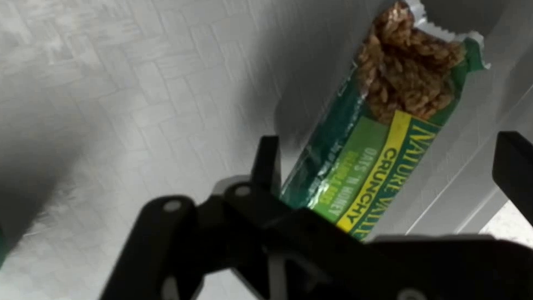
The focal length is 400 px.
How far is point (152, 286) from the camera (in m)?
0.078
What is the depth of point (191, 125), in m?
0.159
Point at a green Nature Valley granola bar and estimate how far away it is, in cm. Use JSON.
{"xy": [399, 91], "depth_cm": 13.9}
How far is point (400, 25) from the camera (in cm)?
13.7
